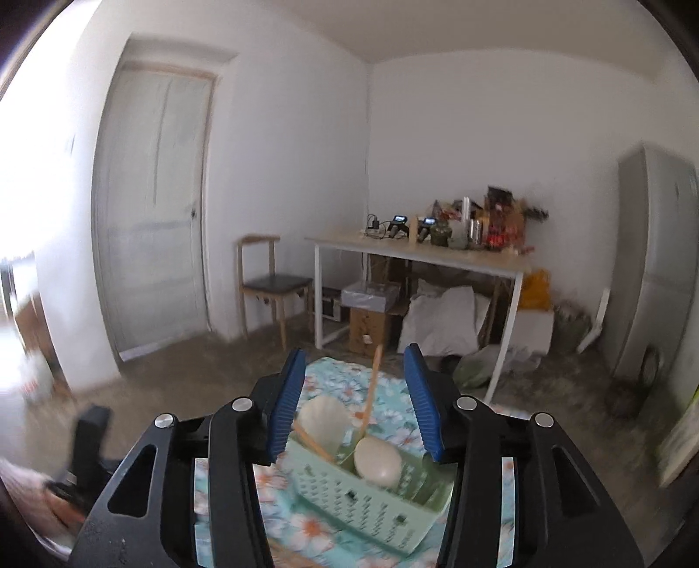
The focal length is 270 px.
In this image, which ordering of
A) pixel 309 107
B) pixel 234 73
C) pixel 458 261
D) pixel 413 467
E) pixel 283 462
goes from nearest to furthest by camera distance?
pixel 413 467, pixel 283 462, pixel 458 261, pixel 234 73, pixel 309 107

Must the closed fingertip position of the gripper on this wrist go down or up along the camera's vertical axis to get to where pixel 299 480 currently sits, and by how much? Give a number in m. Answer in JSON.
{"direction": "down", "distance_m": 0.220}

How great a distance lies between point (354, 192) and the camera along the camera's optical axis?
8.300 ft

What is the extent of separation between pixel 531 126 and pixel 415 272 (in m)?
1.677

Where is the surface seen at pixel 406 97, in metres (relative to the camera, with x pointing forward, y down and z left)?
(2.185, -1.905, -0.498)

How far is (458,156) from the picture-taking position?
6.667 feet

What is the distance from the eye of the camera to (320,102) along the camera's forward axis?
6.432 ft

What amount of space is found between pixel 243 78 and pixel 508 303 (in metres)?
2.483

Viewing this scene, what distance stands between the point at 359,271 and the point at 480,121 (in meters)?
1.917

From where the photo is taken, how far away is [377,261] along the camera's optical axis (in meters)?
2.070

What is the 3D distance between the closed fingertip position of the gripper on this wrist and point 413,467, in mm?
200

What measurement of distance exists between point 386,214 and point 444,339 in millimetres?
1416

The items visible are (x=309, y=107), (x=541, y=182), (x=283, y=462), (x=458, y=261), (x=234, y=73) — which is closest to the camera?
(x=283, y=462)

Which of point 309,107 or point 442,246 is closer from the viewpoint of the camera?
point 442,246

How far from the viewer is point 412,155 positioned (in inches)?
89.70

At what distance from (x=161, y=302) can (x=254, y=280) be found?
0.687m

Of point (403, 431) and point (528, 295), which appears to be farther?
point (528, 295)

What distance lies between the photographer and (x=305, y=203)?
208.9 cm

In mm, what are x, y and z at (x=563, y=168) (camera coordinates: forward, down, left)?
(1520, -943, -1656)

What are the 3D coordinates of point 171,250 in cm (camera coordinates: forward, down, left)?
(146.1, -23.9, 122.7)

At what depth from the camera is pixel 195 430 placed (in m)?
0.064

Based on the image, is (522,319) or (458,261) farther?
(522,319)

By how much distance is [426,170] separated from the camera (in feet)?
7.298

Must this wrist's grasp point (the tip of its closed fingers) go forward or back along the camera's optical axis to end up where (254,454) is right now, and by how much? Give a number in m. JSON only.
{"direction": "back", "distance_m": 0.069}

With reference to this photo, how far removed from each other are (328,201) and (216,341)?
58.14 inches

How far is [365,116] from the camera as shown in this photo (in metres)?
2.445

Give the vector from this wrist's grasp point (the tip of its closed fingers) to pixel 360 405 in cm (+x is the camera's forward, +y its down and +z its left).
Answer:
(34.7, 19.0, -0.5)
